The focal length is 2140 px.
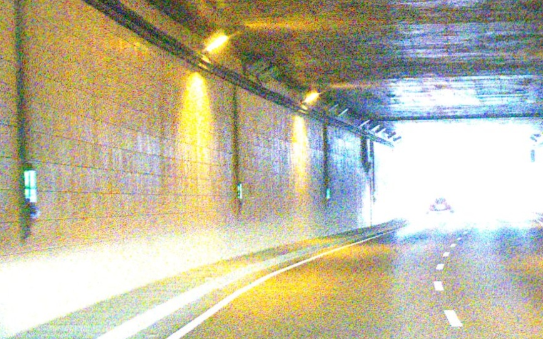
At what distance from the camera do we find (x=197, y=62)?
36436 mm

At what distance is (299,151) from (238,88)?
13476 mm

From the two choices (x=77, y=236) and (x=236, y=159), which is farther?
(x=236, y=159)

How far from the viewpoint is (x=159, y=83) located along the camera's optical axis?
104 feet

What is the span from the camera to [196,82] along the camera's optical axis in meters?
36.4

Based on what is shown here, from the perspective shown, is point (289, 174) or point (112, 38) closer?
point (112, 38)

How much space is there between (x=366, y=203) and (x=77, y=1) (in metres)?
55.9

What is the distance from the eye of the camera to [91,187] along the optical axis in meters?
24.5

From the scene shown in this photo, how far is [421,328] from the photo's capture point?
23934 mm

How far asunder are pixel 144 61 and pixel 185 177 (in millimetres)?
5144

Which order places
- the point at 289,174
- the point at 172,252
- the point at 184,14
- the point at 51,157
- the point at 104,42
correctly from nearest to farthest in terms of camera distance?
the point at 51,157 < the point at 104,42 < the point at 172,252 < the point at 184,14 < the point at 289,174

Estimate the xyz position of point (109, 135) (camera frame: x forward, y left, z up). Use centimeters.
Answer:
(2611, 197, 41)

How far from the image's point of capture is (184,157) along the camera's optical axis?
34.4 m

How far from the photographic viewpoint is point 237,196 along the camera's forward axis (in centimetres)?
4268

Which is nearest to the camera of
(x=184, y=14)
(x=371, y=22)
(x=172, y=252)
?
(x=172, y=252)

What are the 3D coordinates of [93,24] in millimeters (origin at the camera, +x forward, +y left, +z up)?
(25176, 2076, 1688)

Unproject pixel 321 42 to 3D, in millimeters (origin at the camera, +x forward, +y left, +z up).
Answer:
(44776, -1051, 2641)

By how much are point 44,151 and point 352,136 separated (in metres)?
53.3

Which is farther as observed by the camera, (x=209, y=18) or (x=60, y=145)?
(x=209, y=18)

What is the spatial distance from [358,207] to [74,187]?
174ft

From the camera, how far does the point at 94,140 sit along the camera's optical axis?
24.9 meters

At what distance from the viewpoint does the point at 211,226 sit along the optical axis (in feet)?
124

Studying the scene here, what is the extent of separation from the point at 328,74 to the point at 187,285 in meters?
27.6
